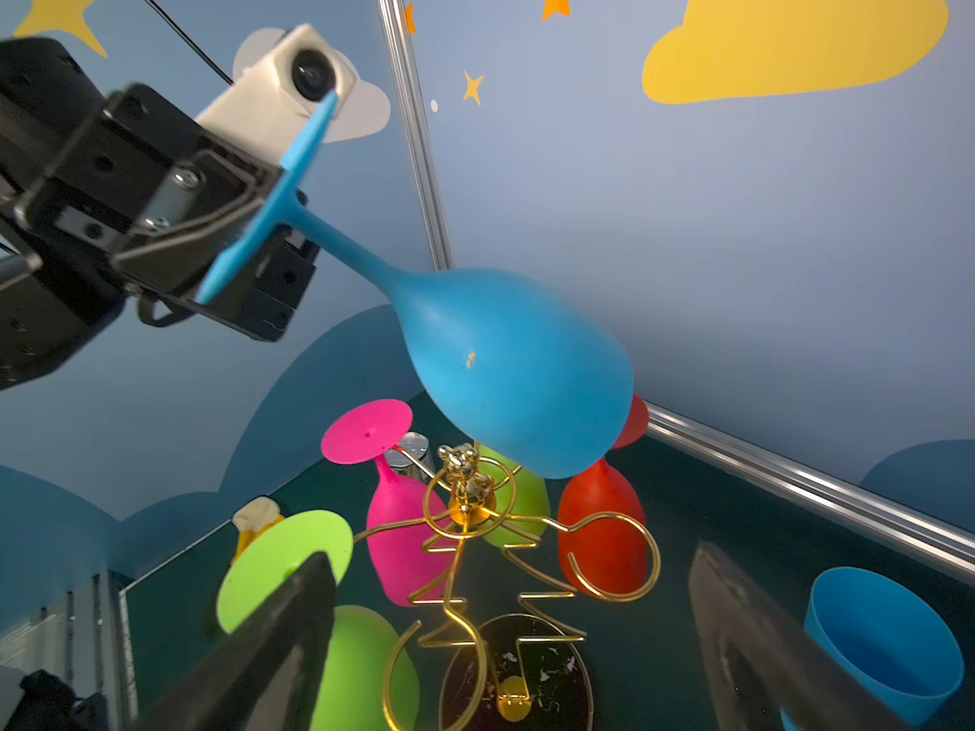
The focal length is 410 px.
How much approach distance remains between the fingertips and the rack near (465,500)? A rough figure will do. ~0.14 m
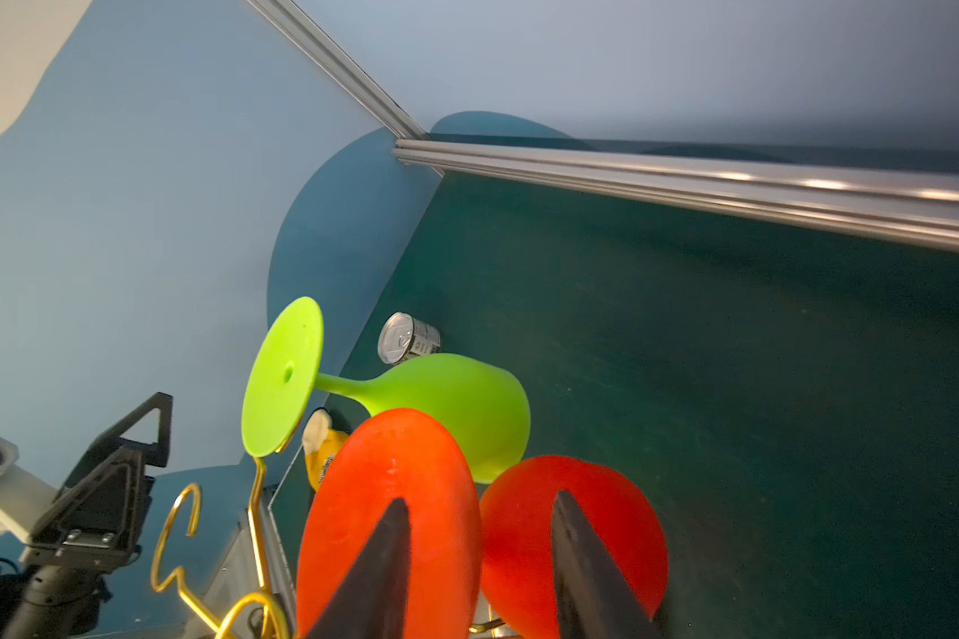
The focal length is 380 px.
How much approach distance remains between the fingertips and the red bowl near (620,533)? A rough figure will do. ~0.04 m
